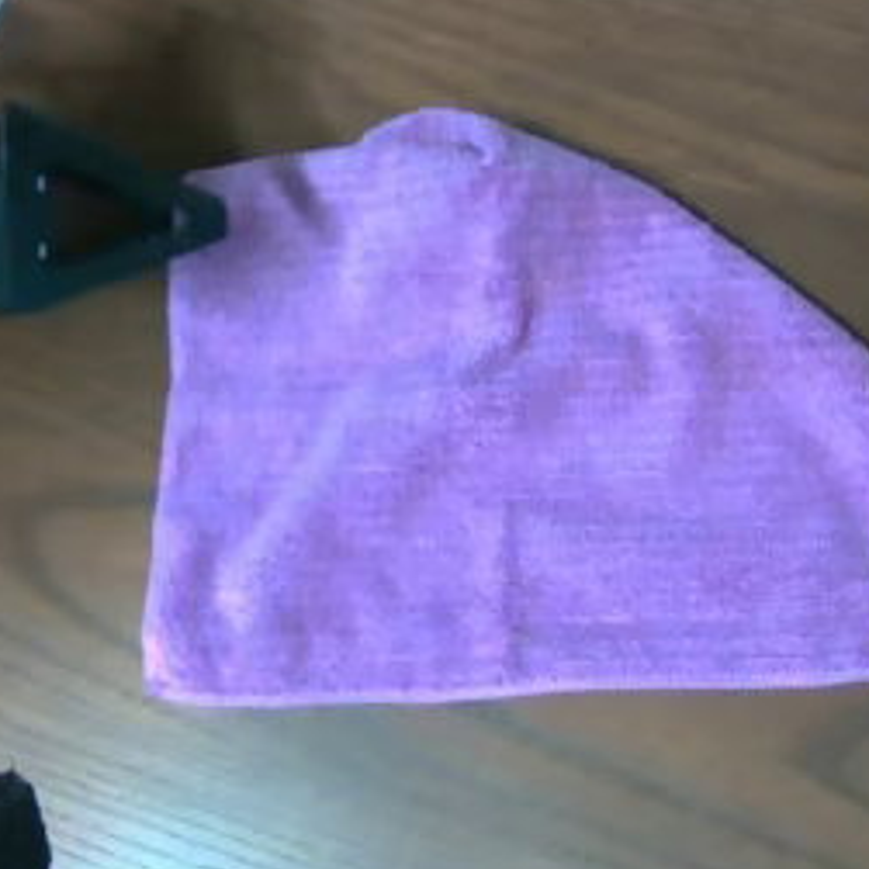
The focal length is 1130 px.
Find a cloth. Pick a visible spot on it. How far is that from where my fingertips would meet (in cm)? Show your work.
Where the fingertips would meet: pixel (572, 868), depth ~ 9.5 cm
Cloth: pixel (527, 441), depth ~ 44.2 cm
Ahead = object depth - fingertip depth = 44.2 - 9.5 = 34.7 cm
Right of the fingertips ~ -1.8 cm
Down from the fingertips ~ -4.0 cm
Total distance = sqrt(ahead**2 + right**2 + down**2) = sqrt(34.7**2 + (-1.8)**2 + (-4.0)**2) = 35.0 cm
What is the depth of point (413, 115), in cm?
47.3
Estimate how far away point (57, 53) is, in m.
0.515
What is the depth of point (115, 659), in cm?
43.6
